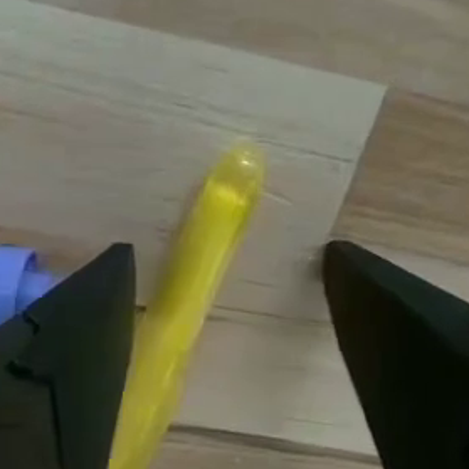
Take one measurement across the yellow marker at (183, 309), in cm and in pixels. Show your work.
Physical span ~ 1.0 cm
Opposite edges: (155, 298), (204, 317)
Span in pixels = sqrt((204 - 155)**2 + (317 - 298)**2) = 53 px
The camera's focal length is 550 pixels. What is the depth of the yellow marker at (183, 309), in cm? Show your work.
Depth = focal length * physical span / span in pixels = 550 * 1.0 / 53 = 10.4 cm
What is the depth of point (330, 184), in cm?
9.8
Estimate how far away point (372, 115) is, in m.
0.092
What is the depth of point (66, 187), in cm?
9.9
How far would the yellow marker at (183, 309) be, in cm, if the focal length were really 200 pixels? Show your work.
Depth = focal length * physical span / span in pixels = 200 * 1.0 / 53 = 3.8 cm
